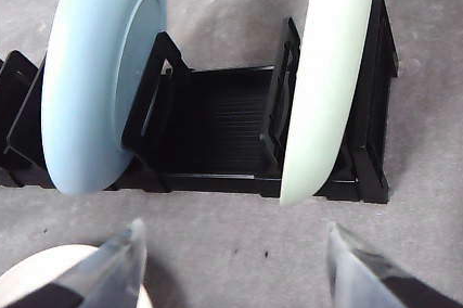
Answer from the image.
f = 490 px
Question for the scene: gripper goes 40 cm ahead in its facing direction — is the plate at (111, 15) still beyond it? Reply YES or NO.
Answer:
NO.
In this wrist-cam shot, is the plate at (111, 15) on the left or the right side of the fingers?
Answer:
Left.
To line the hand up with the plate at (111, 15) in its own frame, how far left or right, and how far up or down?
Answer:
7.2 cm to the left and 3.9 cm up.
